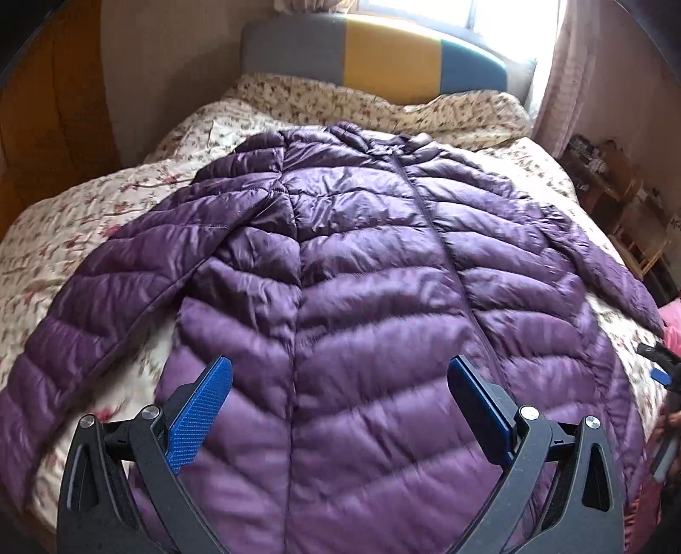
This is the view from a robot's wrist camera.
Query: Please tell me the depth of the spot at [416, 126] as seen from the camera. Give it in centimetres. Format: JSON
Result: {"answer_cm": 84}
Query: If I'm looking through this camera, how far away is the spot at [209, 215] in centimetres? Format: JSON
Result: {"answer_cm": 21}
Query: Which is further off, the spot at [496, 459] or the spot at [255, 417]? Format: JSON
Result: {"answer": "spot at [255, 417]"}
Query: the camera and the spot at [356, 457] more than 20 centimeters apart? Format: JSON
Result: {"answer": false}
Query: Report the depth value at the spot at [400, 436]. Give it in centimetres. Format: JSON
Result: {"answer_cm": 13}
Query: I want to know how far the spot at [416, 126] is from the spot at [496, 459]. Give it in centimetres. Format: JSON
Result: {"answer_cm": 104}
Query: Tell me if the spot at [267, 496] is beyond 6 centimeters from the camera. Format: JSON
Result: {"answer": true}
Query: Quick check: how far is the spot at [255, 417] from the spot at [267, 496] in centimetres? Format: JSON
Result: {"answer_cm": 5}
